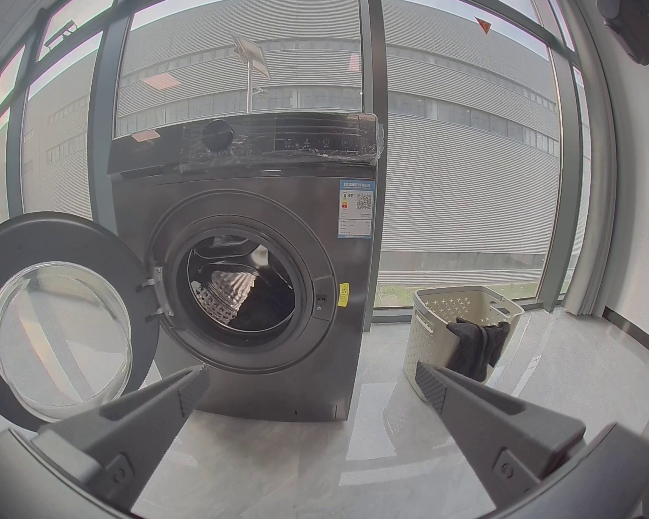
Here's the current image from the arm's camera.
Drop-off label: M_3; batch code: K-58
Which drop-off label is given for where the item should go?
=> The drop-off label given is M_3.
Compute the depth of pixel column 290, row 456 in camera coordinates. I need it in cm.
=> 49.6
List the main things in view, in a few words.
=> Washing machine, laundry basket, dark cloth, windows, curtain, gripper jaws
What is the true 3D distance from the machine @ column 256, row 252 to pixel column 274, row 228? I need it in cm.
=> 16.2
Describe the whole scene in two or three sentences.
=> A dark grey front-loading washing machine stands with its door open in front of large windows, with a light-coloured laundry basket holding dark fabric on the floor to its right. Two gripper jaws reach in from the bottom of the view. Outside the windows is a large building with a ribbed grey facade.
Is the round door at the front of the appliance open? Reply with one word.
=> Yes
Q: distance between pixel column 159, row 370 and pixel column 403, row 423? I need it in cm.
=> 80.3
